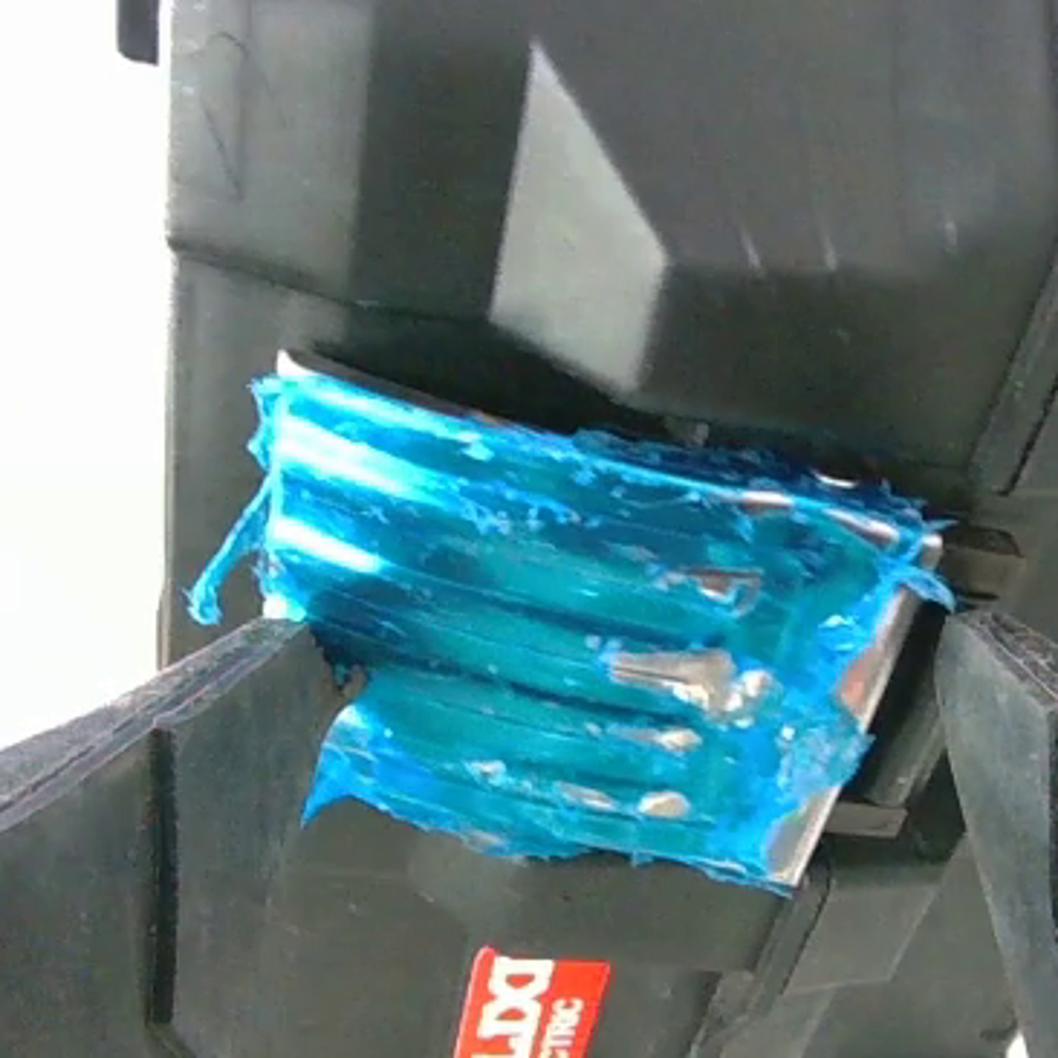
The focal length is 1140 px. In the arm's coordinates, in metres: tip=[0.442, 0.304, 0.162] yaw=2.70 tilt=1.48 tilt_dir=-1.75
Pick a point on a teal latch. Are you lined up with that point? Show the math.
Teal latch: at (596, 617)
Spot straight below the gripper: (629, 641)
Gap right in the image ~ 0.002 m
Gap up in the image ~ 0.002 m
Image right, in the arm's axes = (cos(yaw), sin(yaw)) = (cos(2.70), sin(2.70)) = (-0.904, 0.427)
Image up, in the arm's axes = (-sin(yaw), cos(yaw)) = (-0.427, -0.904)
Move = gap right * image right + gap up * image up = 0.002 * (-0.904, 0.427) + 0.002 * (-0.427, -0.904) = (-0.003, -0.001) m
Target = tip + move = (0.442, 0.304) + (-0.003, -0.001) = (0.439, 0.303) m
Length of the move = sqrt((-0.003)**2 + (-0.001)**2) = 0.003 m
Lined up (within 0.02 m)? 0.003 < 0.02, so yes
